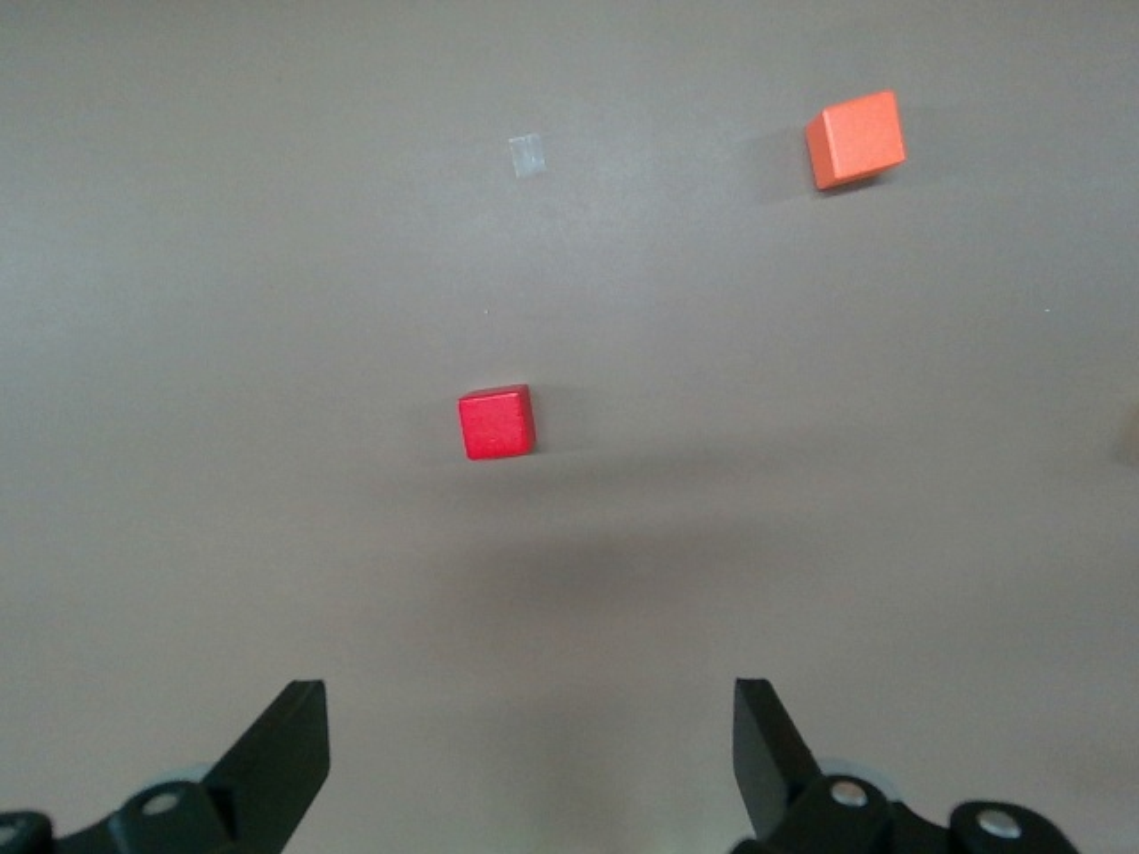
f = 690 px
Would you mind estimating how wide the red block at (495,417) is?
54 millimetres
